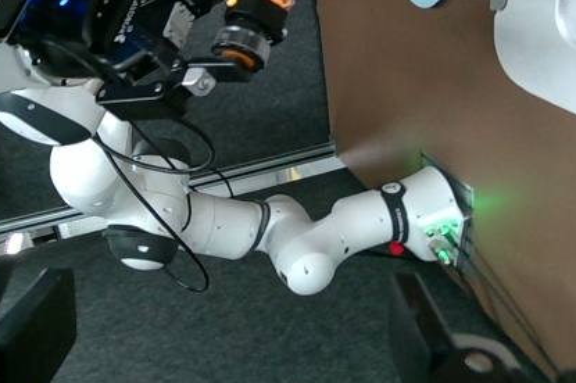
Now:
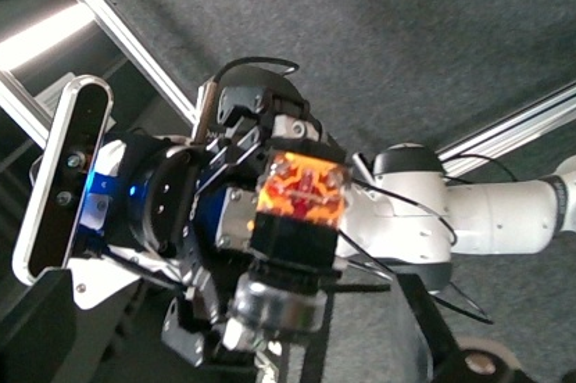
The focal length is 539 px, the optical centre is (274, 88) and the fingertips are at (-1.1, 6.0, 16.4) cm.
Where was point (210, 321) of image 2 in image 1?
[170, 72]
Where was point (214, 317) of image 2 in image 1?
[176, 67]
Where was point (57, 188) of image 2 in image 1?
out of view
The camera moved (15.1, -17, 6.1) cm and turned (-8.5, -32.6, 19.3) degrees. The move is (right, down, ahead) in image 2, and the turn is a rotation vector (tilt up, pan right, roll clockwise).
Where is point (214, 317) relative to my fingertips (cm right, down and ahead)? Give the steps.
In image 1: (176, 67)
Lens distortion: small
Without the rotation = (176, 67) rotated by (8.5, 32.6, -19.3) degrees = (474, -37)
Parallax in y = -37 - 317 = -354 px
Pixels from centre = -37 - 88 = -125 px
Depth = (focal length * move down - pixels from centre * move ahead) / parallax = (539 * (-17) - (-125) * 6.1) / (-354) = (-9163 - (-762.5)) / (-354) = -8400.5 / (-354) = 23.7 cm
Right of the camera = (x - centre x) * depth / focal length = (214 - 274) * 23.7 / 539 = -2.6 cm
Down from the camera = (y - centre y) * depth / focal length = (317 - 88) * 23.7 / 539 = 10.1 cm
From the fingertips = (right, down, depth) - fingertips = (-2.6, 10.1, 23.7) - (-1.1, 6.0, 16.4) = (-1.5, 4.1, 7.3) cm
Is that point where the fingertips would close? no
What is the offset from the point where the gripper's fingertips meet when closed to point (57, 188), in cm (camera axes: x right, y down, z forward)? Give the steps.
In image 1: out of view, so can't triangulate
Estimated depth ~ 32.7 cm
Right of the camera = (x - centre x) * depth / focal length = (57 - 274) * 32.7 / 539 = -13.2 cm
Down from the camera = (y - centre y) * depth / focal length = (188 - 88) * 32.7 / 539 = 6.1 cm
From the fingertips = (right, down, depth) - fingertips = (-13.2, 6.1, 32.7) - (-1.1, 6.0, 16.4) = (-12.1, 0.1, 16.3) cm
Is that point where the fingertips would close? no
